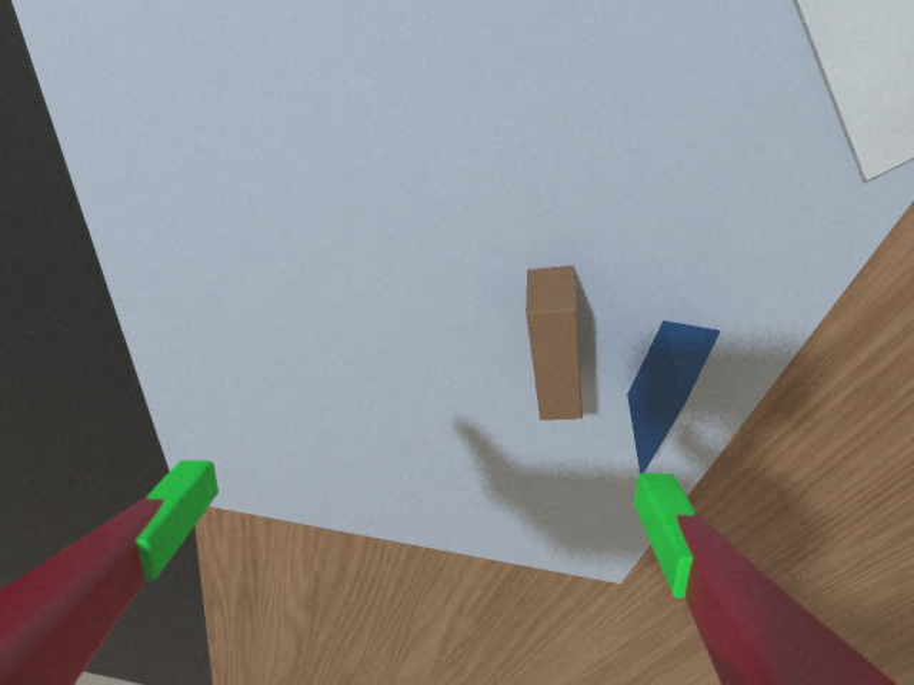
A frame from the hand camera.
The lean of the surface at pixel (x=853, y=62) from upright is 90 degrees.
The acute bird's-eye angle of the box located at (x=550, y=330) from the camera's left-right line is 79 degrees.
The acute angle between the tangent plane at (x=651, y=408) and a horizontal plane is 90 degrees.
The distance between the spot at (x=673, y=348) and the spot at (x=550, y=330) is 0.054 m.
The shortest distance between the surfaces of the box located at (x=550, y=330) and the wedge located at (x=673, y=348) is 0.026 m.
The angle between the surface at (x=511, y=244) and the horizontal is 0 degrees.
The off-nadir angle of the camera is 41 degrees.
